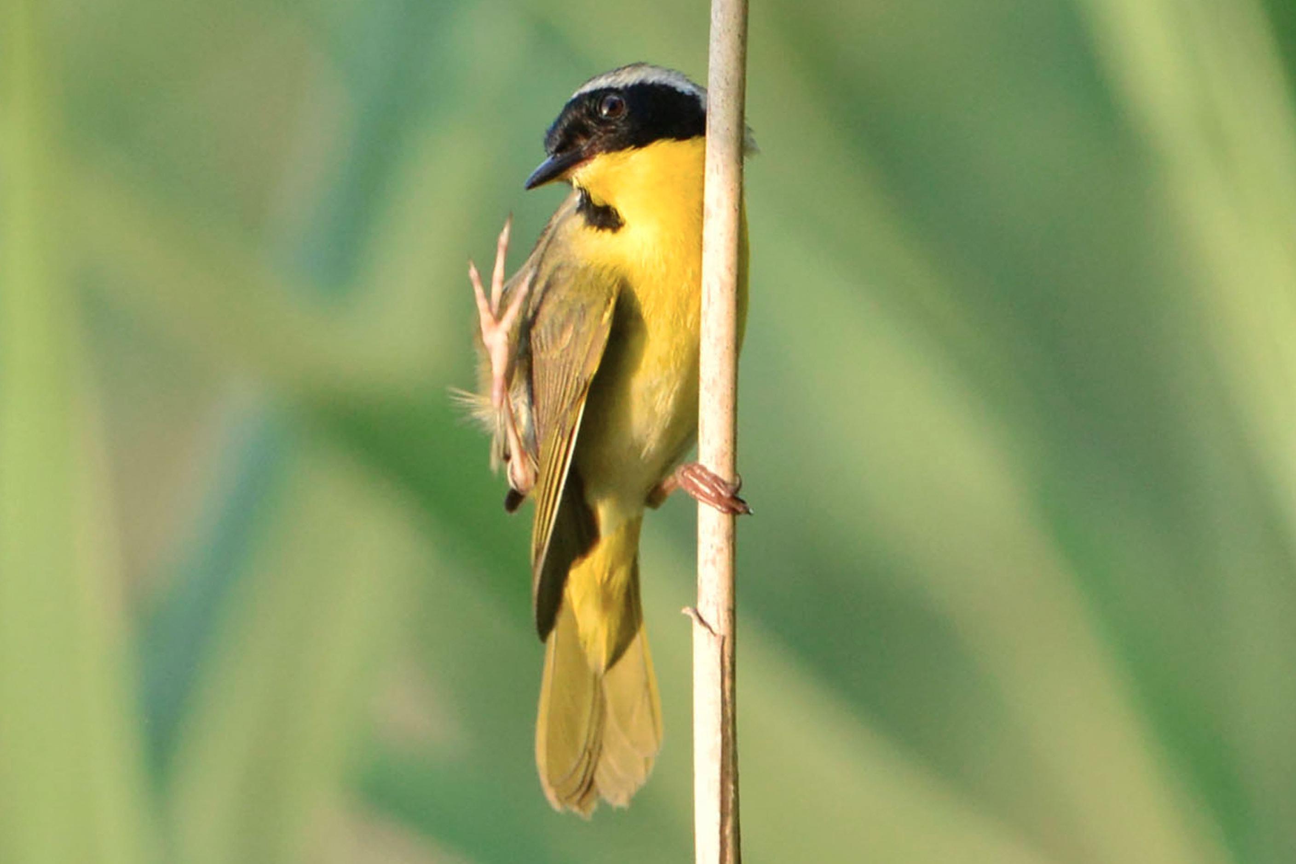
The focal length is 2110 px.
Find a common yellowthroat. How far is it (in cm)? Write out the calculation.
Pixel: (604, 406)
Edge pixels: (578, 810), (619, 69)
Apparent span = sqrt((619 - 578)^2 + (810 - 69)^2) = 742 px
Actual span ≈ 10.7 cm
Depth = focal length * actual span / apparent span = 2110 * 10.7 / 742 = 30.4 cm
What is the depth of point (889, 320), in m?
0.275
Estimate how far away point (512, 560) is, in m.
0.272
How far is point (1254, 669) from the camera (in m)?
0.269
